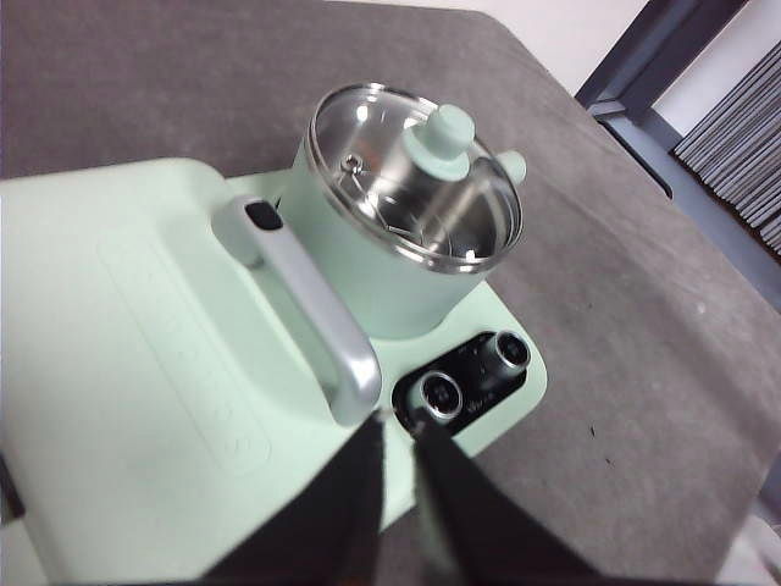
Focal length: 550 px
- Which object has less sideways clearance from the picture's right border, the lid or the silver handle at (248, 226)?
- the lid
- Which of the silver handle or the lid does not have the other one to its left, from the camera's view?
- the silver handle
